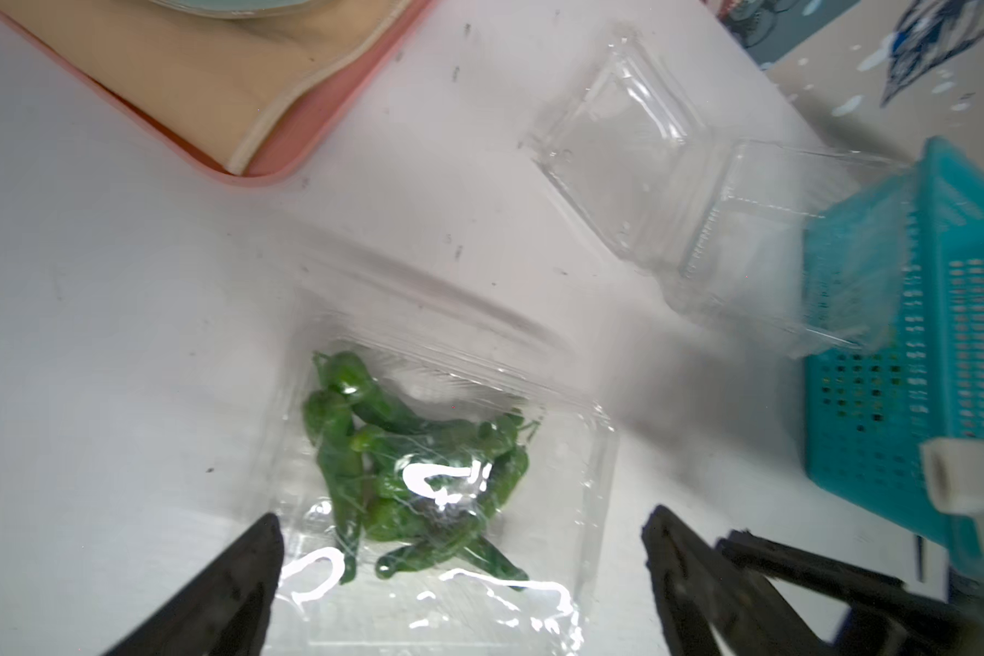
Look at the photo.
How far sideways must you move the gripper to be aligned with the small green peppers at pixel column 384, row 454?
left: 3.5cm

Robot, how far forward along the tool axis is the small green peppers at pixel column 384, row 454 from your fingertips?
about 6.9cm

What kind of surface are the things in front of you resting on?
They are resting on a white, table-like surface with a few small dark marks on it.

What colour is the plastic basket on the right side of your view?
The basket is teal.

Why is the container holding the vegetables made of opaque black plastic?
It isn't opaque black; the container holding the vegetables is clear, see-through plastic.

